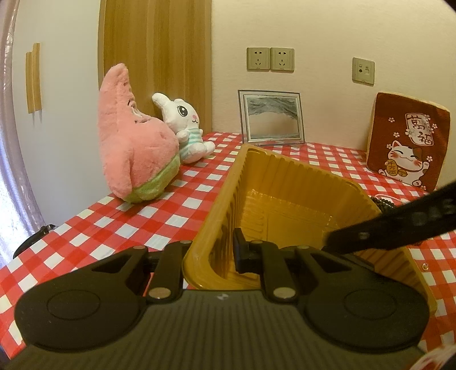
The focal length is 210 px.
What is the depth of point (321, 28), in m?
0.540
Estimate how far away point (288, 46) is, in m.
0.616
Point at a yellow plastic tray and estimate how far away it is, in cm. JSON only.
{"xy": [282, 201], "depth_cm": 33.1}
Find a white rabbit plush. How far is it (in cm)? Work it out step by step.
Location: (181, 117)
Edges: (173, 100), (200, 158)
Apparent size = sqrt((200 - 173)^2 + (158 - 100)^2) = 64 px
Actual size ≈ 15.6 cm
Distance from the camera = focal length * actual size / apparent size = 210 * 15.6 / 64 = 51.2 cm
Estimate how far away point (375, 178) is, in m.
0.449
